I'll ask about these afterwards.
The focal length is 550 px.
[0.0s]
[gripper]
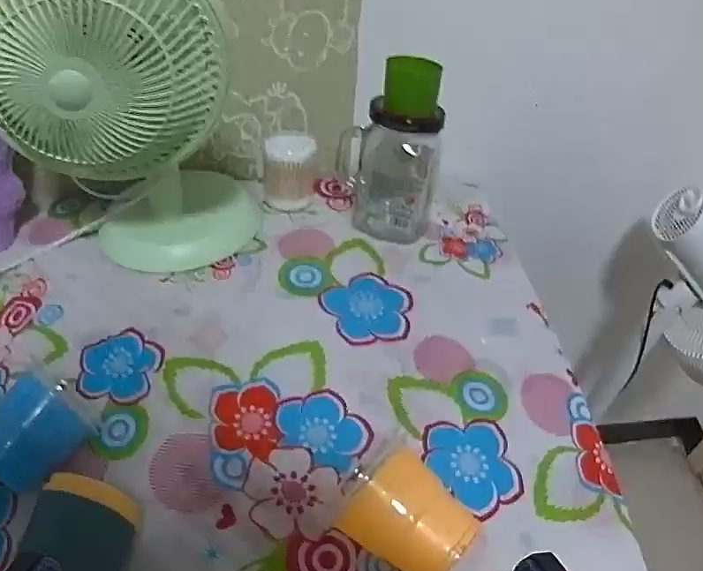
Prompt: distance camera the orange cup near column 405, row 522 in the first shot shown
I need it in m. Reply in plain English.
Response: About 0.281 m.

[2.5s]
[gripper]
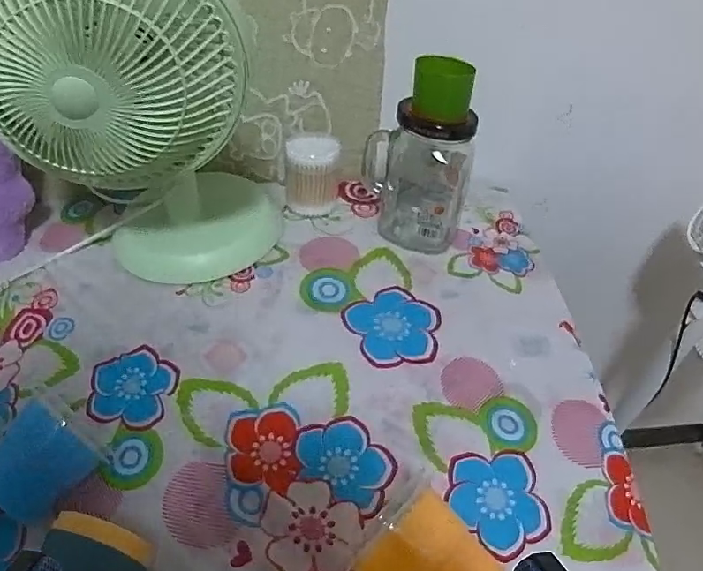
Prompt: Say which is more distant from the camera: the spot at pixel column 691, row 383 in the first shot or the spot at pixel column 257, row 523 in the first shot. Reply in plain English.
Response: The spot at pixel column 691, row 383 in the first shot is further away.

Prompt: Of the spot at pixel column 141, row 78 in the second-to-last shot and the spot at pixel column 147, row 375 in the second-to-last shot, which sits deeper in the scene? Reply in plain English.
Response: the spot at pixel column 147, row 375 in the second-to-last shot

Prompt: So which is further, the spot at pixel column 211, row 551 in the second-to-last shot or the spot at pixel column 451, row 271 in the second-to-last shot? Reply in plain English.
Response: I think the spot at pixel column 451, row 271 in the second-to-last shot.

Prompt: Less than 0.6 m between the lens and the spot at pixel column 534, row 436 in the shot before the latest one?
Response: yes

